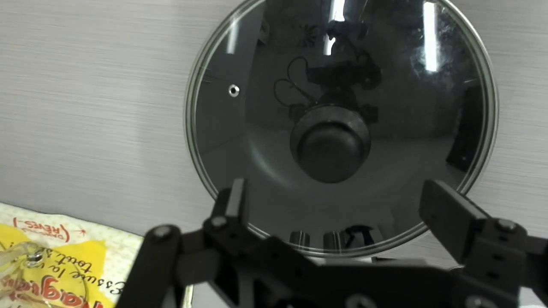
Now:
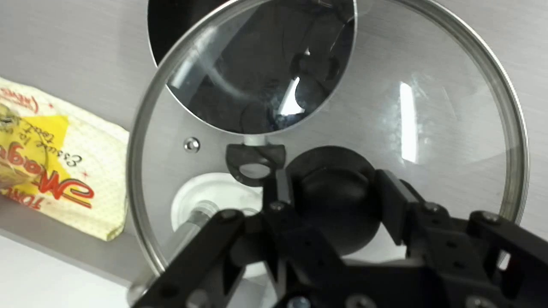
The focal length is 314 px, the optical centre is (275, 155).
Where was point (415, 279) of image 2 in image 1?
on the gripper
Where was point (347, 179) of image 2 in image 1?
moved
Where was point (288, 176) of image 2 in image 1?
moved
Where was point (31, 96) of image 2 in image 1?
[59, 224]
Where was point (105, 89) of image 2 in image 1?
[144, 204]
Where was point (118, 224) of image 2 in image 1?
out of view
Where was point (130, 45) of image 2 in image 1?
[168, 153]
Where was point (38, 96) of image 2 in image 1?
[67, 224]
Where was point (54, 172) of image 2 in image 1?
[96, 302]
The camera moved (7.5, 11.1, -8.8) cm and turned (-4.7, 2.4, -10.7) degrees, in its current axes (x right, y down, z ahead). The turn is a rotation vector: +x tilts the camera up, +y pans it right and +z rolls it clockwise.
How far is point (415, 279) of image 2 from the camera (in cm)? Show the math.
Match in image 1: it moves with the camera, so can't triangulate
Depth by eye ≈ 9.1 cm
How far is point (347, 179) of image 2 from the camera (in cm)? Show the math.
Match in image 1: it moved, so can't triangulate
Depth by eye ≈ 15.3 cm
